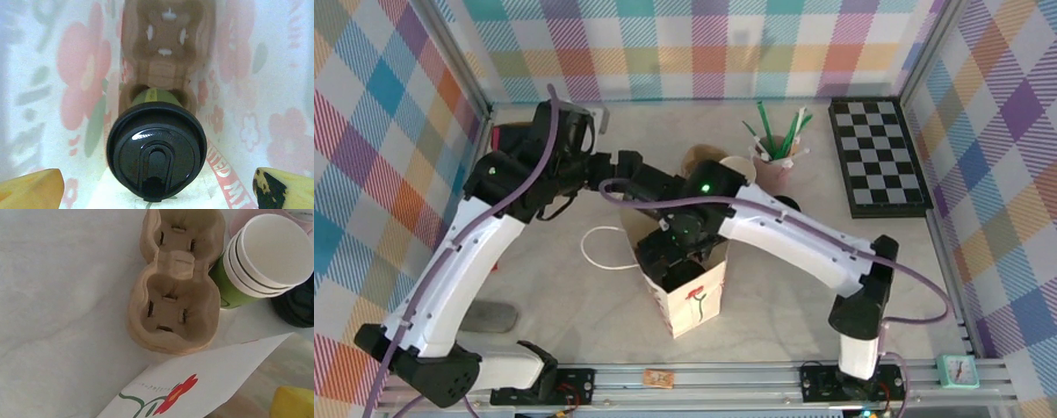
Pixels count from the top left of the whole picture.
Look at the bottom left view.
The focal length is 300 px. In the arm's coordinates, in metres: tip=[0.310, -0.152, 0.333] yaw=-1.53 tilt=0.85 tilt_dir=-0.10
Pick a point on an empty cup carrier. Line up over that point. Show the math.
Empty cup carrier: at (174, 270)
Spot straight below the gripper: (77, 409)
Gap right in the picture ≈ 0.110 m
Gap up in the picture ≈ 0.160 m
Picture right, in the arm's axes = (cos(yaw), sin(yaw)) = (cos(-1.53), sin(-1.53)) = (0.041, -0.999)
Picture up, in the arm's axes = (-sin(yaw), cos(yaw)) = (0.999, 0.041)
Move = gap right · picture right + gap up · picture up = 0.110 · (0.041, -0.999) + 0.160 · (0.999, 0.041) = (0.164, -0.103) m
Goal = tip + move = (0.310, -0.152) + (0.164, -0.103) = (0.474, -0.255) m
Distance to move = √(0.164² + (-0.103)²) = 0.194 m
Already lined up (within 0.02 m)? 0.194 ≥ 0.02, so no
